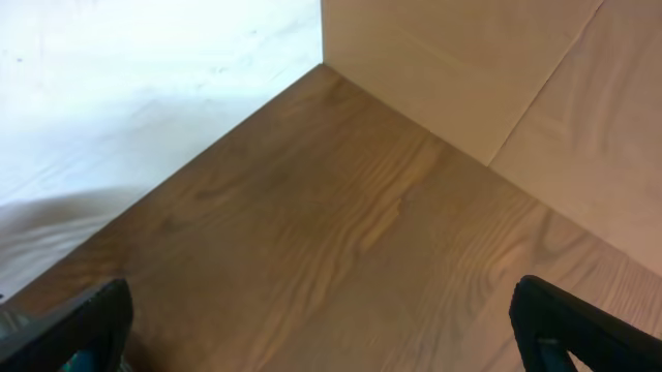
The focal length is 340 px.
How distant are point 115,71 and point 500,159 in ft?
1.960

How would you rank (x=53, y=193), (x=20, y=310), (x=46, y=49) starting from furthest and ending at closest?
(x=20, y=310), (x=53, y=193), (x=46, y=49)

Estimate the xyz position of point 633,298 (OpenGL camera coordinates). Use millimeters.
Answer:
(450, -168, -490)

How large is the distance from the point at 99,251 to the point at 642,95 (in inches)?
30.55

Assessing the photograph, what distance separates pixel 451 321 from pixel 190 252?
0.413m

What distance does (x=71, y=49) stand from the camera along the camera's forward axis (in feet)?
1.243

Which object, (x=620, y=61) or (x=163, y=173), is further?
(x=163, y=173)

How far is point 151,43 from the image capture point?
443mm

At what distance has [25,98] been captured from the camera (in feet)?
1.229

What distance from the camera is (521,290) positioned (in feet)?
0.307

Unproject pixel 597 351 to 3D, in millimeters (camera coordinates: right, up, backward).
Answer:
(56, -35, -69)

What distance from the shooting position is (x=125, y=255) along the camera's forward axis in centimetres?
54.2

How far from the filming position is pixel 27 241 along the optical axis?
18.93 inches

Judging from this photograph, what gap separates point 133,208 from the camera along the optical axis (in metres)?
0.584

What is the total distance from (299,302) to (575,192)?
0.453 meters

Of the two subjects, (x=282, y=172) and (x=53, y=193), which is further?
(x=282, y=172)

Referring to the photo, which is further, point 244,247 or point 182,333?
point 244,247

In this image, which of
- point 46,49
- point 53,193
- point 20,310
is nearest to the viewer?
point 46,49

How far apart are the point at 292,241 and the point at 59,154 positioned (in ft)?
1.122

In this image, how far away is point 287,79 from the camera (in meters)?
0.695

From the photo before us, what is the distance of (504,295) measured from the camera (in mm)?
495

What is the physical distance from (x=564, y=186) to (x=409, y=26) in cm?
34.7

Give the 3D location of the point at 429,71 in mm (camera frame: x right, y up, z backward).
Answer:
(167, 186, -550)
